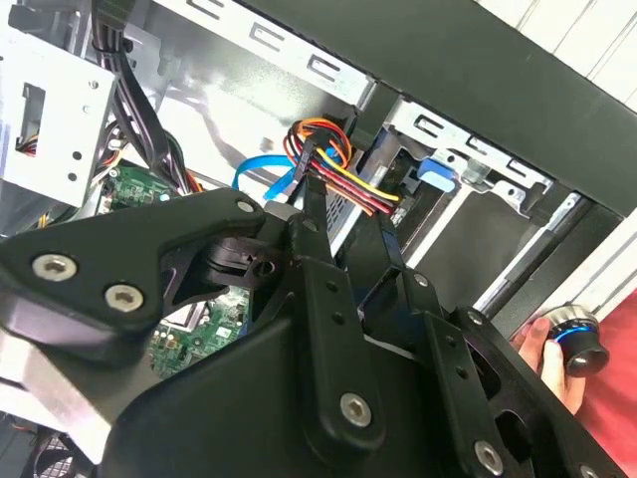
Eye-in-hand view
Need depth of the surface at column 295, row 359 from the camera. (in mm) 78 mm
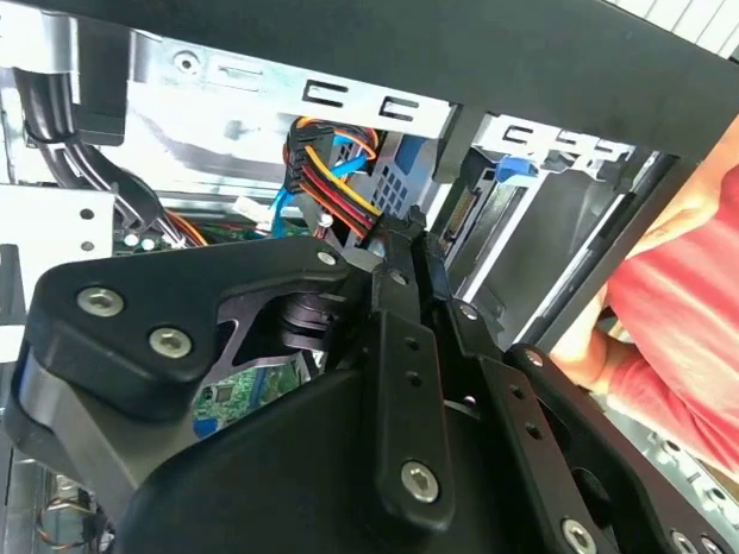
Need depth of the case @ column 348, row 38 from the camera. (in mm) 106 mm
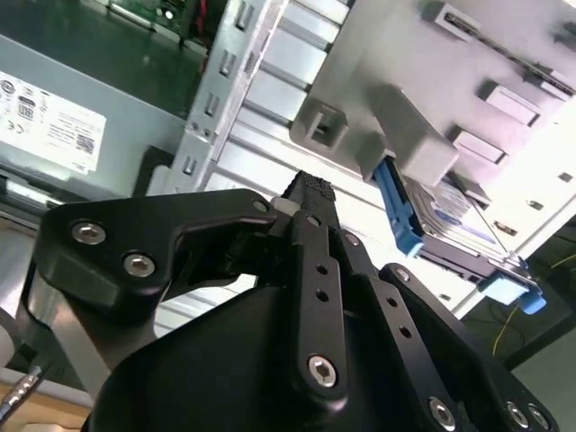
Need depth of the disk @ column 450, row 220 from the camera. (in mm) 266 mm
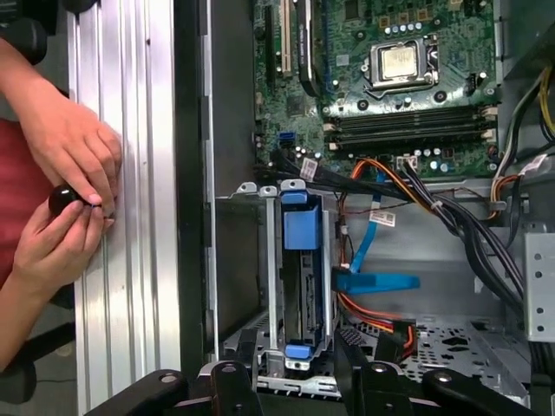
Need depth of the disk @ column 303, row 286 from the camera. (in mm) 240 mm
